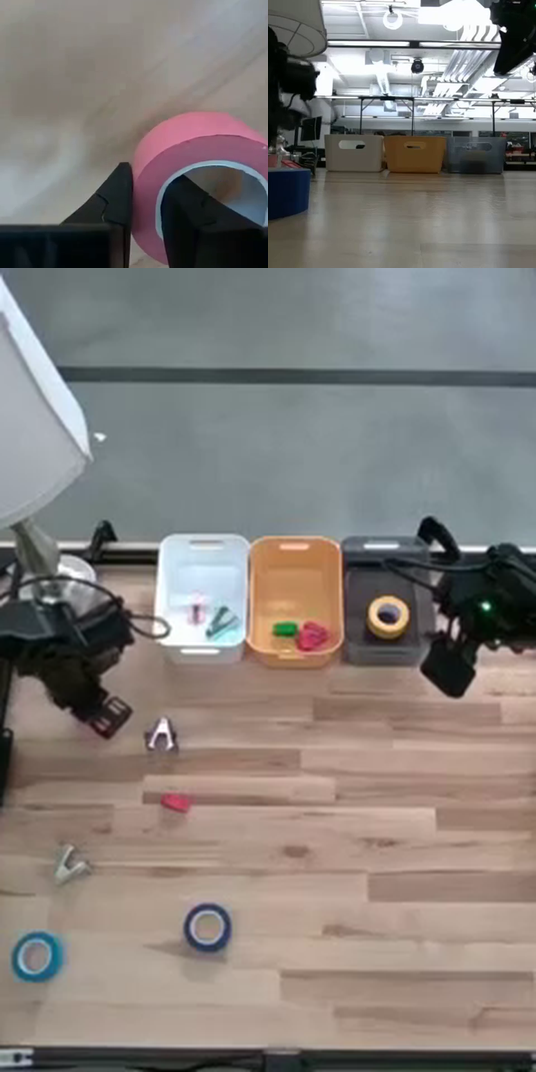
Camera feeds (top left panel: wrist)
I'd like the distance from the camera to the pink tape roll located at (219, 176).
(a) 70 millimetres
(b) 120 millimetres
b
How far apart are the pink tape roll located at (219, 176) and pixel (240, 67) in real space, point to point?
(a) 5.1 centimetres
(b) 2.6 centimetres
a
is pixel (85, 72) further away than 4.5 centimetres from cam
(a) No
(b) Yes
b
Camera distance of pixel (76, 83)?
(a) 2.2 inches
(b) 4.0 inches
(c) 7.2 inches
b
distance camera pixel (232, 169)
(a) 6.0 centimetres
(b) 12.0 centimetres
b
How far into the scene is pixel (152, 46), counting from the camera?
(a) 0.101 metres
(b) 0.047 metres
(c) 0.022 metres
a
